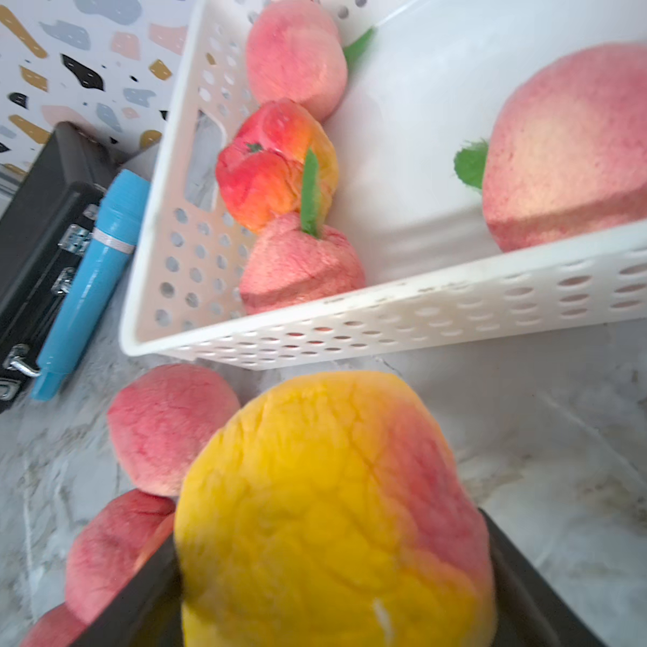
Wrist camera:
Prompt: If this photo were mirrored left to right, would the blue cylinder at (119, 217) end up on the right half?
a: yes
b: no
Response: a

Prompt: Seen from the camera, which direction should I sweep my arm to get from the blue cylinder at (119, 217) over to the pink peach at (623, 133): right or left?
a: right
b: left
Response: a

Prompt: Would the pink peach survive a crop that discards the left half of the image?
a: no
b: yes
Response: b

